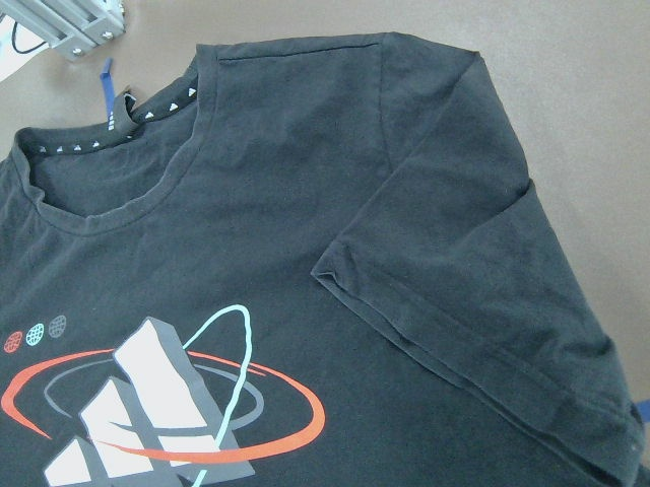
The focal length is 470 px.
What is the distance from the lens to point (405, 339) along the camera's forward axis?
262mm

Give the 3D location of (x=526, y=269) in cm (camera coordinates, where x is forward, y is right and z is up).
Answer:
(23.4, 10.0, -1.4)

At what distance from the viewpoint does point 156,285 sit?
0.333 m

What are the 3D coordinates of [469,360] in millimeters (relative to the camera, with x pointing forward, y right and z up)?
(237, 72, -60)

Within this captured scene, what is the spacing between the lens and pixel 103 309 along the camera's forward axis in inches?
13.53

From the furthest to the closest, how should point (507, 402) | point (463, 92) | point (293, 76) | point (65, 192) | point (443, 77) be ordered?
1. point (65, 192)
2. point (293, 76)
3. point (443, 77)
4. point (463, 92)
5. point (507, 402)

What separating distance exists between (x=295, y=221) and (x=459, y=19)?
0.170 m

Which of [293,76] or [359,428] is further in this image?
[293,76]

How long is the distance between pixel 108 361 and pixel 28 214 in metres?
0.154

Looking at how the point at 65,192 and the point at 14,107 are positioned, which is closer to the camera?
the point at 65,192

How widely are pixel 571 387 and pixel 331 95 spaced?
22.4 centimetres

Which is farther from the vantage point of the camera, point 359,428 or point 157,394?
point 157,394

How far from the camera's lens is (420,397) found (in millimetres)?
254

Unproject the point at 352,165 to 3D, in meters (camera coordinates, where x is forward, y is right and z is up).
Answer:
(0.304, 0.017, 0.049)

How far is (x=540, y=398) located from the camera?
216 mm

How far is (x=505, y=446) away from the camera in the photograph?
9.22 inches

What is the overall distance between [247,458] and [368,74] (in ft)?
0.841

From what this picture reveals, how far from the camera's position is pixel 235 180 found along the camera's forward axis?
1.085ft

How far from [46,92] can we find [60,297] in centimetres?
19.5

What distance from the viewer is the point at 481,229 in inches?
9.86

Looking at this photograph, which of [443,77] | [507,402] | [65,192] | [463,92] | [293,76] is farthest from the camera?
[65,192]

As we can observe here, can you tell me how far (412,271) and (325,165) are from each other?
9.8 cm

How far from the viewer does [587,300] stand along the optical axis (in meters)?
0.244
